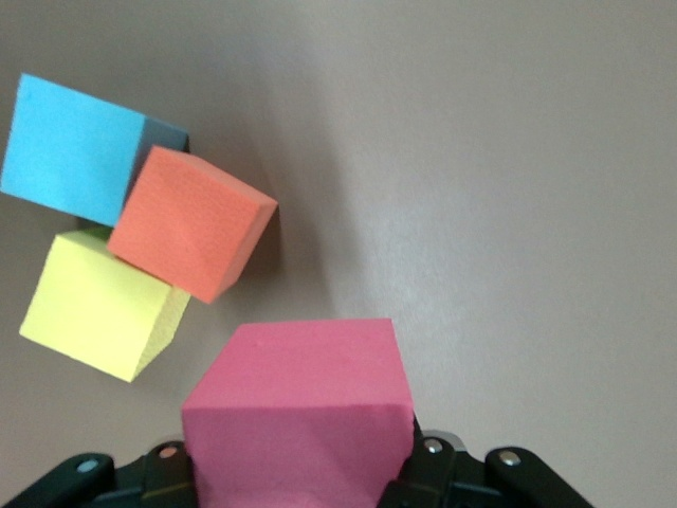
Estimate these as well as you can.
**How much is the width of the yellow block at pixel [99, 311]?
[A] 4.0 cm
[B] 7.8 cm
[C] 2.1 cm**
[B] 7.8 cm

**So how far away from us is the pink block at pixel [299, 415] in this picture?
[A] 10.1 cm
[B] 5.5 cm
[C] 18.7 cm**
[A] 10.1 cm

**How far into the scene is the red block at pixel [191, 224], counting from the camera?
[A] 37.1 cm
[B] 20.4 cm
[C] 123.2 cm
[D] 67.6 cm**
[B] 20.4 cm

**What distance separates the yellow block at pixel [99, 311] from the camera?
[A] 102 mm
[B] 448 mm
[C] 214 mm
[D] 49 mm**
[C] 214 mm

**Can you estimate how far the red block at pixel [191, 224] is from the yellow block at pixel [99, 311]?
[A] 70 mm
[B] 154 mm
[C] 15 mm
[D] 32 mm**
[A] 70 mm

